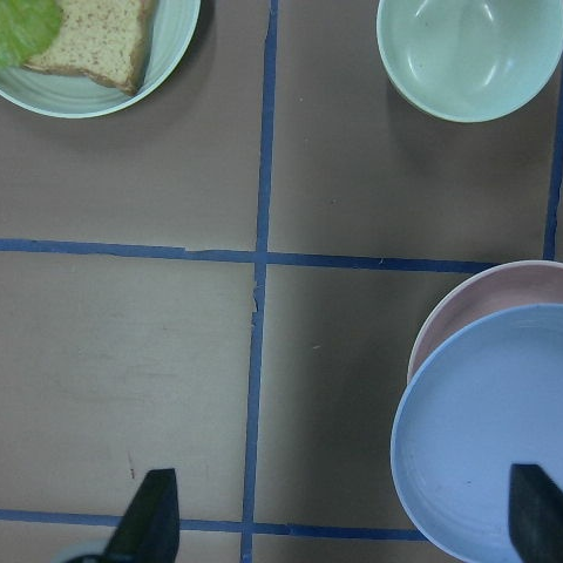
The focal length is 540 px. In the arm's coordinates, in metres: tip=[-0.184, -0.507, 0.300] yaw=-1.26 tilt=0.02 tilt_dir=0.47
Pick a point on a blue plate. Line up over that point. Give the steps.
Blue plate: at (548, 386)
Where the gripper would land: (313, 319)
Offset right in the picture ≈ 0.174 m
Offset up in the picture ≈ -0.041 m
Picture right, in the arm's axes = (cos(yaw), sin(yaw)) = (cos(-1.26), sin(-1.26)) = (0.306, -0.952)
Picture up, in the arm's axes = (-sin(yaw), cos(yaw)) = (0.952, 0.306)
Move = offset right × picture right + offset up × picture up = 0.174 × (0.306, -0.952) + (-0.041) × (0.952, 0.306) = (0.014, -0.178) m
New position = tip + move = (-0.184, -0.507) + (0.014, -0.178) = (-0.170, -0.685) m
Length of the move = √(0.014² + (-0.178)²) = 0.179 m
Lined up before the move (within 0.02 m)? 0.179 ≥ 0.02, so no
